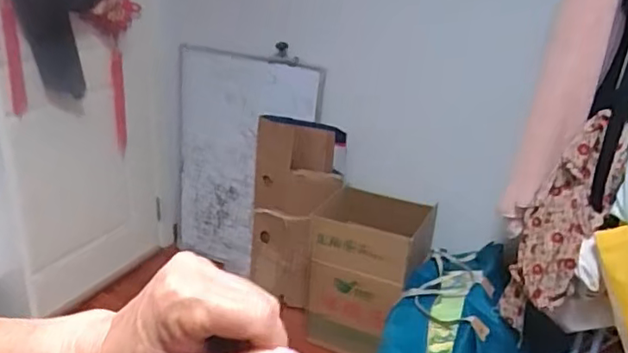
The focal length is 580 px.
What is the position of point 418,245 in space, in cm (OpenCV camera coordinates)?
(32.9, 21.9, 184.7)

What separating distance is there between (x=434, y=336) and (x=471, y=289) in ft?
0.612

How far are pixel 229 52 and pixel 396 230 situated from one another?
34.50 inches

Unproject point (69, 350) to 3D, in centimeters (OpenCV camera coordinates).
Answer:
(-12.8, 9.1, 29.8)

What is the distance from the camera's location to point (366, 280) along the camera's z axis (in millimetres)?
1736

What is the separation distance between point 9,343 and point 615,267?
123.6 centimetres

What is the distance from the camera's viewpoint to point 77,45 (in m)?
2.023

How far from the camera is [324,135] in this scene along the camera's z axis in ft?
6.423

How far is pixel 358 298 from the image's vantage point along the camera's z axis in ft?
5.721

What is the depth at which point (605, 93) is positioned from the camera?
137.3 cm

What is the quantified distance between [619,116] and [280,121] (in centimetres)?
106.5

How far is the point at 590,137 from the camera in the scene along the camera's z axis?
4.254 feet

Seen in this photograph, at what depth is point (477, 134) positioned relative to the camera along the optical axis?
1587 mm

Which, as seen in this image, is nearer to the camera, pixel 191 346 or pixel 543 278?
pixel 191 346

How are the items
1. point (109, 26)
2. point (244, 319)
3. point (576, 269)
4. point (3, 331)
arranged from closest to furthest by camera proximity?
point (244, 319) < point (3, 331) < point (576, 269) < point (109, 26)

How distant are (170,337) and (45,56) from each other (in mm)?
2028

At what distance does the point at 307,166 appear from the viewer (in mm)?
1947

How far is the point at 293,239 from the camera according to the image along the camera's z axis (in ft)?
6.655

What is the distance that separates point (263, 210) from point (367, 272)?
0.486 metres

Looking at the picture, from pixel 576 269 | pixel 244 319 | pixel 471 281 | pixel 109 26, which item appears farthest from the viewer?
pixel 109 26

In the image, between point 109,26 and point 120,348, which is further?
point 109,26

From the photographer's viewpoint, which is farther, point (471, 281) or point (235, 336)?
point (471, 281)

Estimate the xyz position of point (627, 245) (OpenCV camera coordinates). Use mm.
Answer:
(655, 145, 1240)
